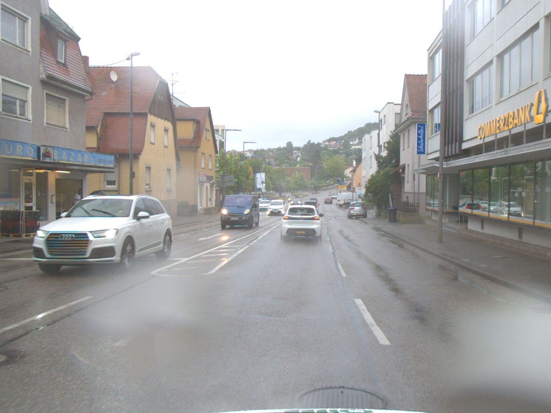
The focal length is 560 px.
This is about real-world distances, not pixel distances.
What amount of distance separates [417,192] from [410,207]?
4096 mm

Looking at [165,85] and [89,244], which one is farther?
[165,85]

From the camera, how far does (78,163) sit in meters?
25.6

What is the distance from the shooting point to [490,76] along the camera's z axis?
74.7 ft

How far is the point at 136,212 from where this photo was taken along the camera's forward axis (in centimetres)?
1472

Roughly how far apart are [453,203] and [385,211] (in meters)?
19.8

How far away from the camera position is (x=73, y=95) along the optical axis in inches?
1118

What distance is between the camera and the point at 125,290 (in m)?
10.1

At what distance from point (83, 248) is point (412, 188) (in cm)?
3593

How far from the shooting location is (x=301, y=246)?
2109 cm

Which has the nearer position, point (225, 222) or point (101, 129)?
point (225, 222)

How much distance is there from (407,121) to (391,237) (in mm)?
18937

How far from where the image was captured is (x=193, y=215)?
52503 millimetres

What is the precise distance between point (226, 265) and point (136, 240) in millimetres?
2455

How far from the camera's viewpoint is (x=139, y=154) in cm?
3749

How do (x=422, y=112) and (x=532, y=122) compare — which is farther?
(x=422, y=112)

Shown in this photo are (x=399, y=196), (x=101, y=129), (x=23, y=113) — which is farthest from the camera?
(x=399, y=196)

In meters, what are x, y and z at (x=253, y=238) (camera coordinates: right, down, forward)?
(-0.98, 1.36, 24.69)

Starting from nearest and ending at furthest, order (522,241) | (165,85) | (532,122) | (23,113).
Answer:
(532,122) < (522,241) < (23,113) < (165,85)

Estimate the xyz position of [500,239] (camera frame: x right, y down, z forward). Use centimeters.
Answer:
(851, 118, 2071)

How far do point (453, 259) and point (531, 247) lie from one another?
3454mm

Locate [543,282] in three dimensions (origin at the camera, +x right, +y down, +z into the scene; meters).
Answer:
(5.39, 1.45, 10.97)

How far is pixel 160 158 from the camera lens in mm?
42301
